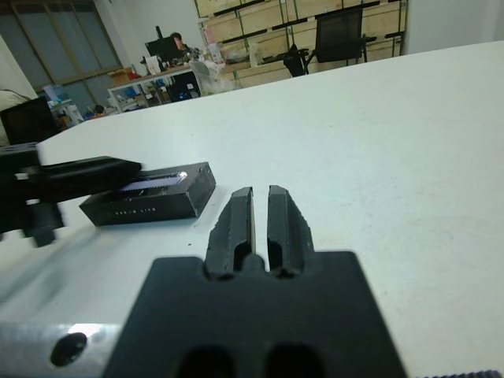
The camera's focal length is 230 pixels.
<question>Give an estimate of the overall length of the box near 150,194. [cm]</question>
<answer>Around 13.3 centimetres</answer>
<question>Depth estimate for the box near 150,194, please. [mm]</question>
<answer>Around 212 millimetres</answer>
